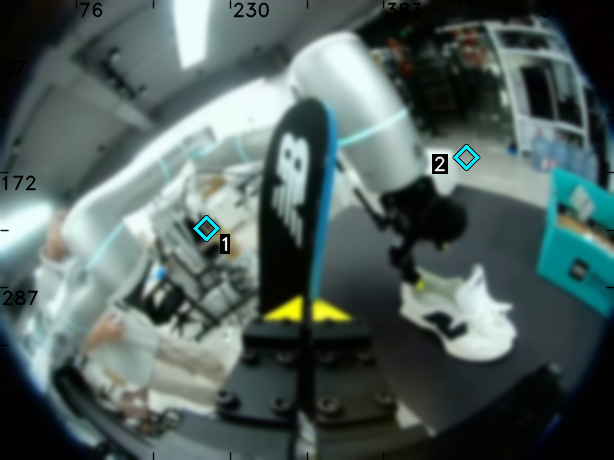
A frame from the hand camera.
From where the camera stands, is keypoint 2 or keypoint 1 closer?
Keypoint 2.

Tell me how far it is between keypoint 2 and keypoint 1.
Roughly 193.5 inches.

